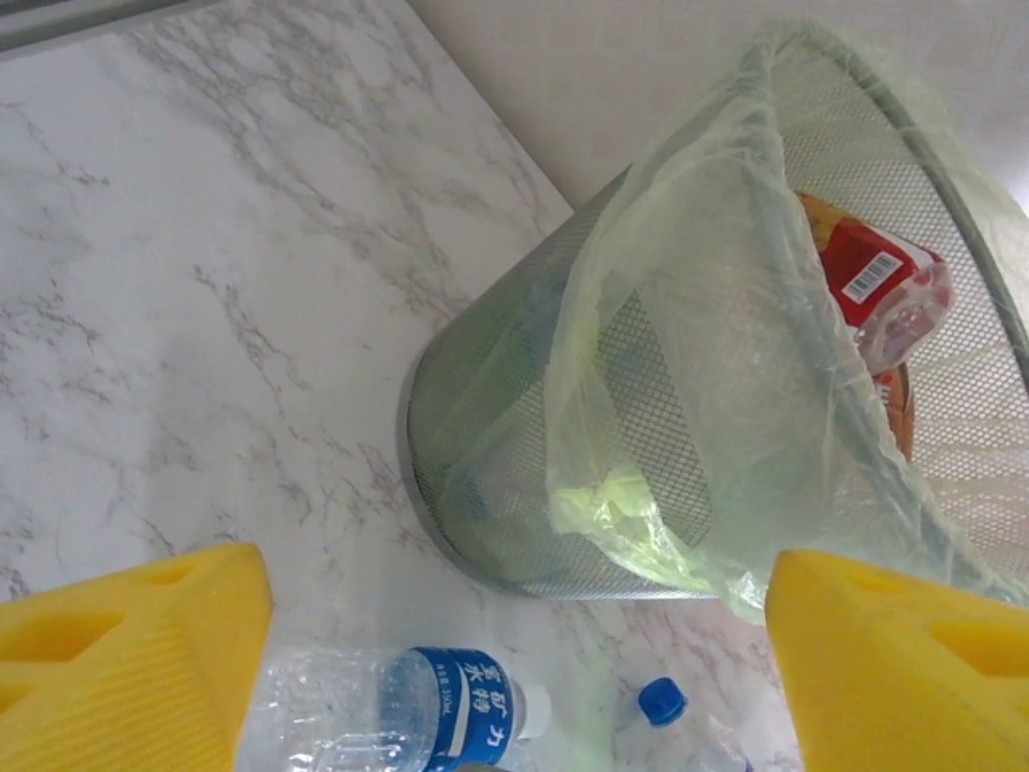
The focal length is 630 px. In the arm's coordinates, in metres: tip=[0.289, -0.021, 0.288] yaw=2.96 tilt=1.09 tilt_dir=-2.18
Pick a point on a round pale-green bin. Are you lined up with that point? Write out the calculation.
Round pale-green bin: at (531, 418)
Where the gripper would land if lowered straight down: (150, 629)
Error right in the image ≈ 0.128 m
Error up in the image ≈ 0.103 m
Image right, in the arm's axes = (cos(yaw), sin(yaw)) = (cos(2.96), sin(2.96)) = (-0.984, 0.181)
Image up, in the arm's axes = (-sin(yaw), cos(yaw)) = (-0.181, -0.984)
Move = error right × image right + error up × image up = 0.128 × (-0.984, 0.181) + 0.103 × (-0.181, -0.984) = (-0.145, -0.078) m
New position = tip + move = (0.289, -0.021) + (-0.145, -0.078) = (0.144, -0.099) m
Length of the move = √((-0.145)² + (-0.078)²) = 0.165 m
Lined up (within 0.02 m)? 0.165 ≥ 0.02, so no
